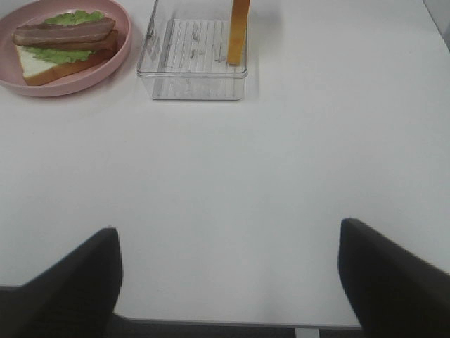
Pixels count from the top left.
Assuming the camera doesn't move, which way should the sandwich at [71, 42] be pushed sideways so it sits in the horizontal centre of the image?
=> right
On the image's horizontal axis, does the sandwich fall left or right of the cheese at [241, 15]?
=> left
